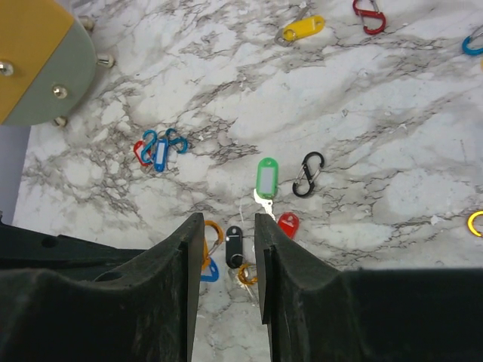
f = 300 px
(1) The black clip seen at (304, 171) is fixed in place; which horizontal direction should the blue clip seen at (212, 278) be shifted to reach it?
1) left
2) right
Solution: 2)
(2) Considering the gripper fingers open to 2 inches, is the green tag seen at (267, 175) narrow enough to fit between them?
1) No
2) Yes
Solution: 2)
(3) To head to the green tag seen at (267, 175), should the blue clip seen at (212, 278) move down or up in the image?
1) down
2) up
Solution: 2)
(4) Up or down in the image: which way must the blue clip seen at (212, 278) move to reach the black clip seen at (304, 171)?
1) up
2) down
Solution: 1)
